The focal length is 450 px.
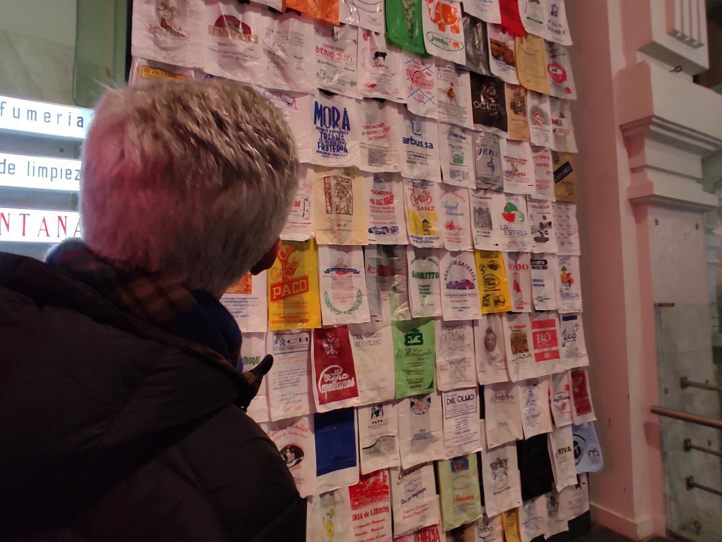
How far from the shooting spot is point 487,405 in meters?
1.75

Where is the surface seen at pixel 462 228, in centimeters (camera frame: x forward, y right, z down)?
(173, 39, -16)

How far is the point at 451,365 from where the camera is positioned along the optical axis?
166cm

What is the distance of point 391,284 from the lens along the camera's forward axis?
1.56 m

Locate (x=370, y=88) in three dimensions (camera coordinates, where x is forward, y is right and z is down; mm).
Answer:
(1524, 34, -625)

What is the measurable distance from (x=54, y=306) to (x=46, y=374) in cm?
7

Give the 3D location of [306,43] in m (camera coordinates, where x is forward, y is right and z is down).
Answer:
(1.39, -0.17, -0.71)

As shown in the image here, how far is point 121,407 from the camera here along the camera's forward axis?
431 millimetres

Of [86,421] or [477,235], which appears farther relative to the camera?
[477,235]

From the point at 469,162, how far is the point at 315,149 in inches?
26.6

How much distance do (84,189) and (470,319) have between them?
142 centimetres

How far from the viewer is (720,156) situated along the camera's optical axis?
4.68 meters

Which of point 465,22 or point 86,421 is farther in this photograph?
point 465,22

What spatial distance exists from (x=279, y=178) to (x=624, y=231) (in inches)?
77.4

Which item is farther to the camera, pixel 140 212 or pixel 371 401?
pixel 371 401

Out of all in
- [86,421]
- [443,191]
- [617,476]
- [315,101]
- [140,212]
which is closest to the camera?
[86,421]

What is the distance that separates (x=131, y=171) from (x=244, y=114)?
154 mm

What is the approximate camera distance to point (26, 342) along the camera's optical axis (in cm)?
42

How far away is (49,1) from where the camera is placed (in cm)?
130

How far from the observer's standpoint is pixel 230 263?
1.97ft

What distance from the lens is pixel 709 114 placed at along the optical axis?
2234 millimetres

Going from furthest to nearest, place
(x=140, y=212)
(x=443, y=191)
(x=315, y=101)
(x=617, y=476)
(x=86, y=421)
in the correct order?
1. (x=617, y=476)
2. (x=443, y=191)
3. (x=315, y=101)
4. (x=140, y=212)
5. (x=86, y=421)

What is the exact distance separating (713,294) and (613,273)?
186cm
